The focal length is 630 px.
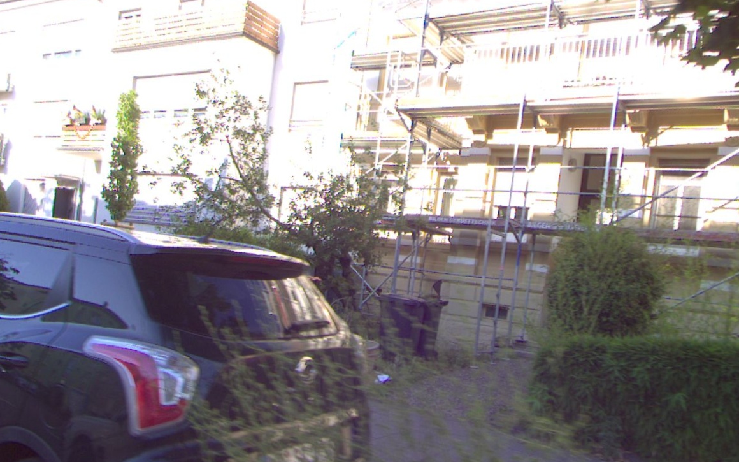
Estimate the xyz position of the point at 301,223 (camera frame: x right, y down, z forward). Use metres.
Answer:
(-1.10, -0.10, 10.41)

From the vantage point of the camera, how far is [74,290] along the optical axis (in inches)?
104

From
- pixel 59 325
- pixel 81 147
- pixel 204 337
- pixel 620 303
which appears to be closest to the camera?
pixel 204 337

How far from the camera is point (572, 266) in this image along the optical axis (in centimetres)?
778

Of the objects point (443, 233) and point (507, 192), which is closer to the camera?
point (507, 192)

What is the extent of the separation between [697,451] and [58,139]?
25403 millimetres

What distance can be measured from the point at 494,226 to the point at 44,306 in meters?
9.96

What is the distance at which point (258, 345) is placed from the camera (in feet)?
8.17

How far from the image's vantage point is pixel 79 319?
255 centimetres

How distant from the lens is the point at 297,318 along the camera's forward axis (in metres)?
2.91

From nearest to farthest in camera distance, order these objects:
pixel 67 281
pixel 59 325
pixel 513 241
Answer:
pixel 59 325
pixel 67 281
pixel 513 241

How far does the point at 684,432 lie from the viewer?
5535mm

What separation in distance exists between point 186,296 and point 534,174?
11.3 metres

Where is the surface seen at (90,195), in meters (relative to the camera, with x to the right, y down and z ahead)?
(-10.20, -1.20, 23.54)

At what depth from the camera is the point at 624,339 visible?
24.6 feet

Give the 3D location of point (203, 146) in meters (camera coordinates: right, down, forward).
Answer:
(-2.36, -1.14, 9.18)

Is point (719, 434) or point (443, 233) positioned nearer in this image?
point (719, 434)

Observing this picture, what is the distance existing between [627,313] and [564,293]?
3.61 feet

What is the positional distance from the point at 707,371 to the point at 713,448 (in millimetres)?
671

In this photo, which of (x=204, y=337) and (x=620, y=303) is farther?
(x=620, y=303)

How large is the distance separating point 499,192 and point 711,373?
8206 millimetres

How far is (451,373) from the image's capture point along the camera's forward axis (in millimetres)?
9453

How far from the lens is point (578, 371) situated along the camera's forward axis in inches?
239
